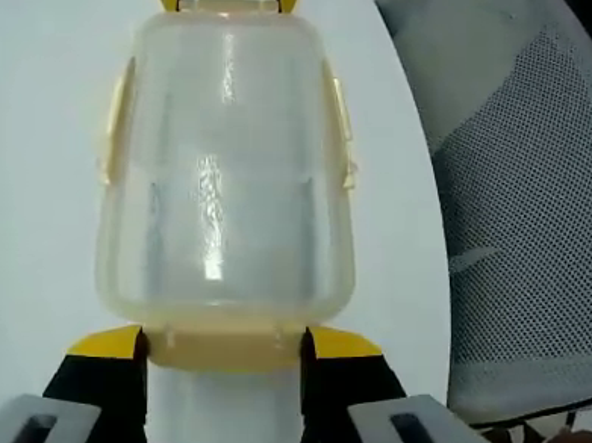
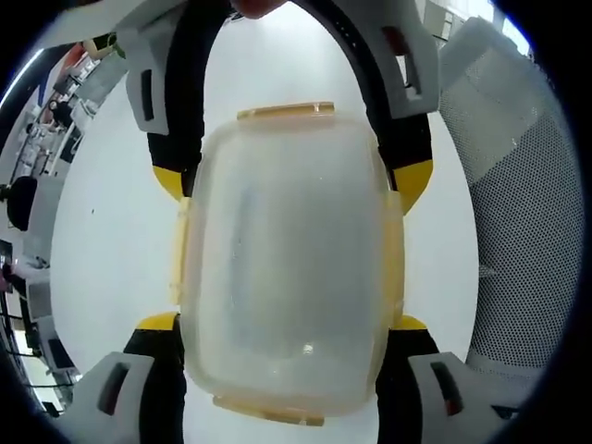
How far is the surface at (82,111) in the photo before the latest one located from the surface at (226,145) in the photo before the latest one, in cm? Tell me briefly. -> It comes to 14.7 cm.
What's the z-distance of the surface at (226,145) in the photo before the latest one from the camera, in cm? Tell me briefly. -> About 18.2 cm from the camera.
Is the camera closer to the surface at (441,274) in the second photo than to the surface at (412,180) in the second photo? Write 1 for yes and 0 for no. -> 0
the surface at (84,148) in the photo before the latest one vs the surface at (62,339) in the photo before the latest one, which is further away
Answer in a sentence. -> The surface at (84,148) in the photo before the latest one lies farther out.
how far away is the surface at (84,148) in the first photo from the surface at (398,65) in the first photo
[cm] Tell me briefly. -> Somewhere around 29.8 cm.
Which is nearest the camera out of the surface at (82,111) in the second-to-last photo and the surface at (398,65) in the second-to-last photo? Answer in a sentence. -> The surface at (82,111) in the second-to-last photo is closer to the camera.
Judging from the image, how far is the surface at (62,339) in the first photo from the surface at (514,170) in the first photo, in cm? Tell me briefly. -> Straight line: 37.7 cm.
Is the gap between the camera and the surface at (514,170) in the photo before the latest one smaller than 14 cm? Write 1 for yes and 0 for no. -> 0
